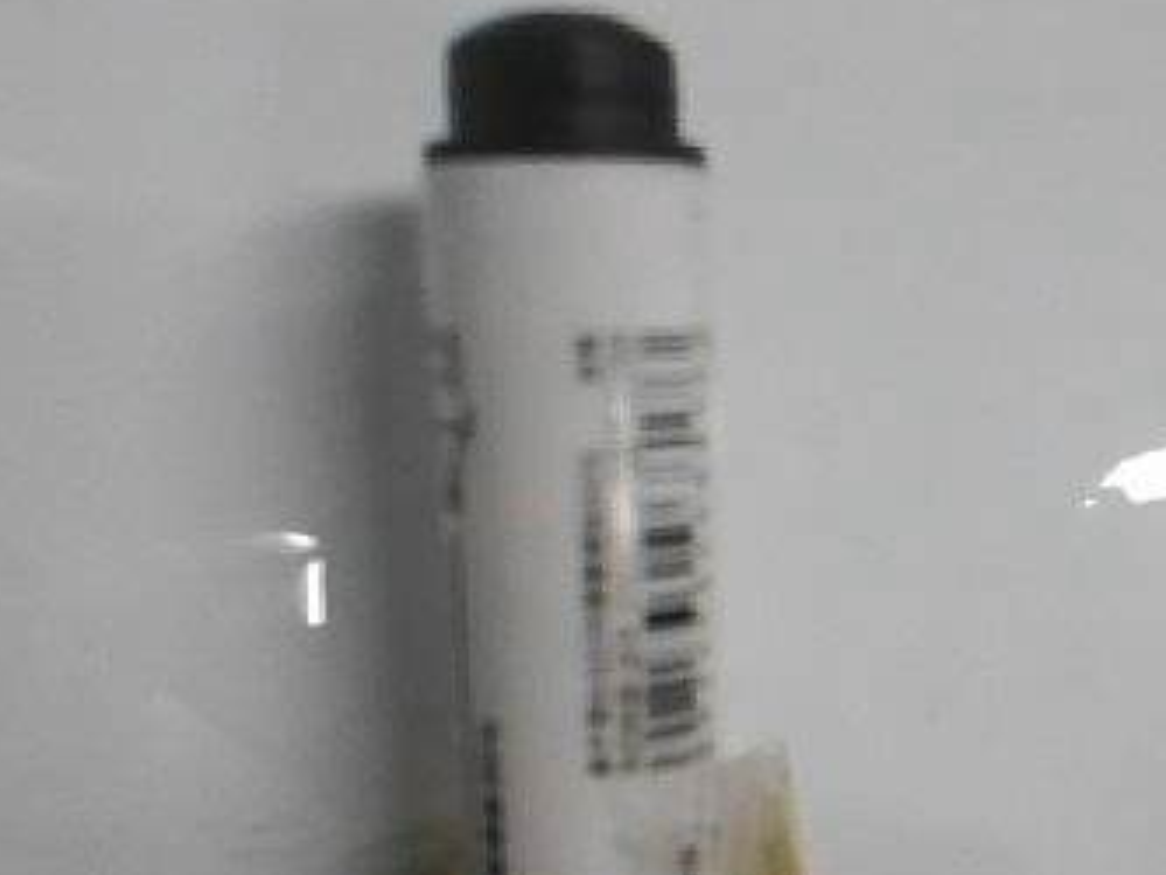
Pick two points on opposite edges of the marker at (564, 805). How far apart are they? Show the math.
Physical size ~ 1.5 cm
Opposite edges: (471, 810), (726, 798)
Apparent size = sqrt((726 - 471)**2 + (810 - 798)**2) = 255 px
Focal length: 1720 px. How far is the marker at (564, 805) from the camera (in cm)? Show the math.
Distance from the camera = focal length * physical size / apparent size = 1720 * 1.5 / 255 = 10.1 cm
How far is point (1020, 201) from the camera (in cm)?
11.7
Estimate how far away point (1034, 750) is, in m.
0.129
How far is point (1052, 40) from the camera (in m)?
0.115
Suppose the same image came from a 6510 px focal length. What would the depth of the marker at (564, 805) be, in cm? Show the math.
Distance from the camera = focal length * physical size / apparent size = 6510 * 1.5 / 255 = 38.3 cm
